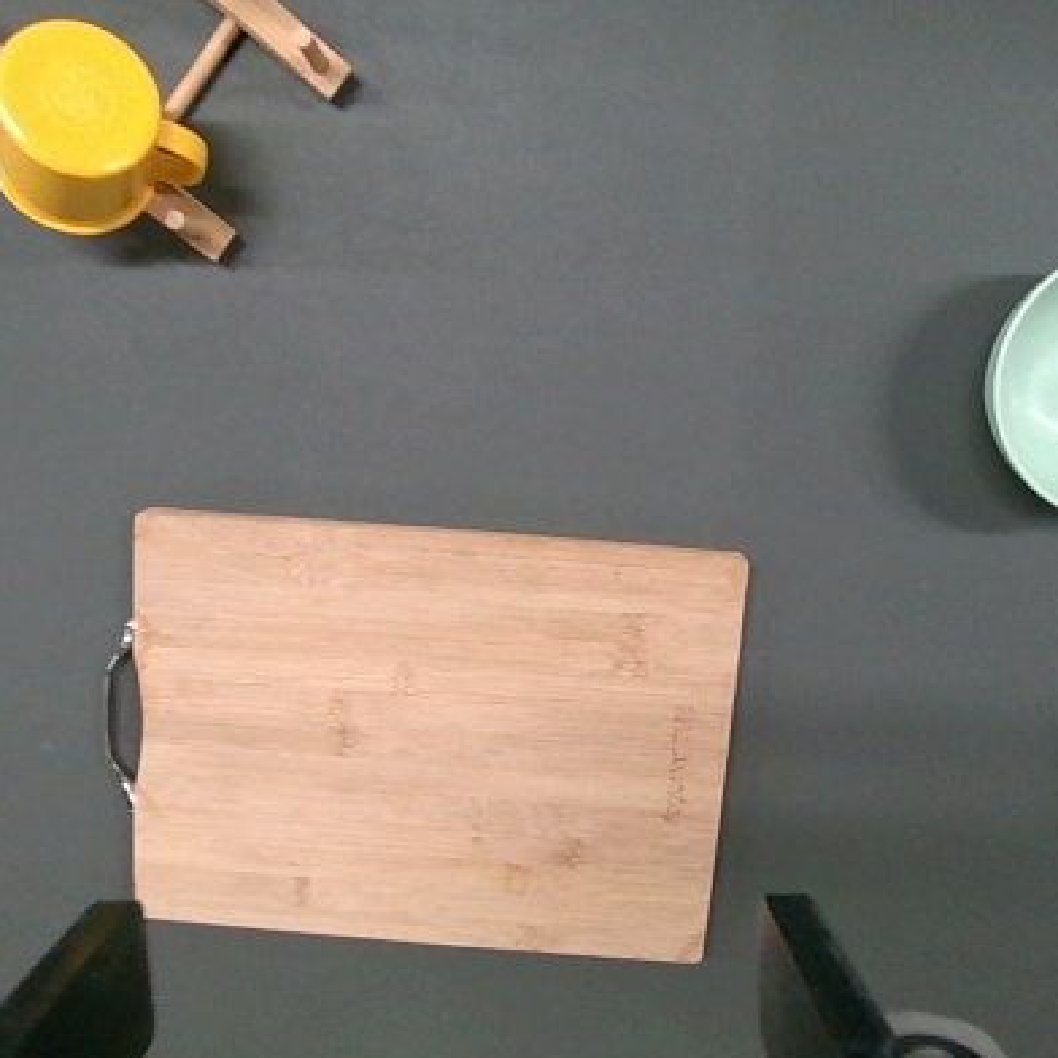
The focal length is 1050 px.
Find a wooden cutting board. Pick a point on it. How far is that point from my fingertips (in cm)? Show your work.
Where the fingertips would meet: at (458, 965), depth: about 16.4 cm
Wooden cutting board: at (422, 732), depth: about 58.0 cm
Forward = object depth - fingertip depth = 58.0 - 16.4 = 41.6 cm
Right of the fingertips: about -4.6 cm
Down from the fingertips: about 2.8 cm
Straight-line distance = sqrt(forward^2 + right^2 + down^2) = sqrt(41.6^2 + (-4.6)^2 + 2.8^2) = 41.9 cm
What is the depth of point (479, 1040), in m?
0.626
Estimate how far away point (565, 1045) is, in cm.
62.5
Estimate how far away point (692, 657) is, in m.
0.568
